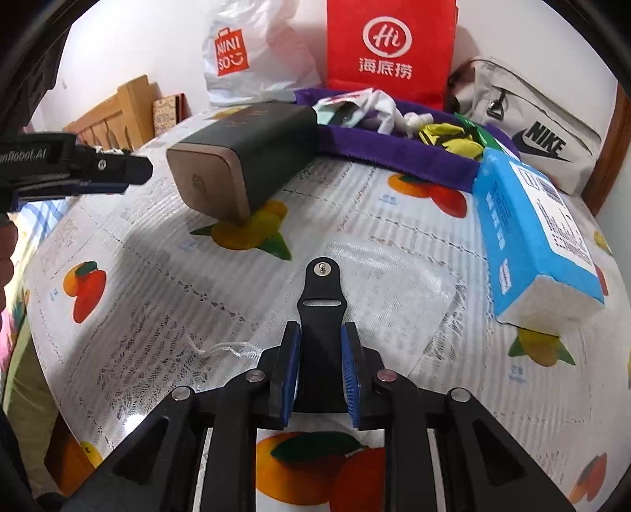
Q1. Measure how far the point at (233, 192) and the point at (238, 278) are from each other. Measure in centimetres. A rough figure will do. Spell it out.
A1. Six centimetres

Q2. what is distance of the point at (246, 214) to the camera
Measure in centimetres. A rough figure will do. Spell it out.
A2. Seventeen centimetres

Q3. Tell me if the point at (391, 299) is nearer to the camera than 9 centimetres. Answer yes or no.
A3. No

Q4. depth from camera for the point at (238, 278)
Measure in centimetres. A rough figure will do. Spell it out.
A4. Fifteen centimetres

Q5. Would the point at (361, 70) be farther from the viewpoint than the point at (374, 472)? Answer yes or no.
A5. Yes

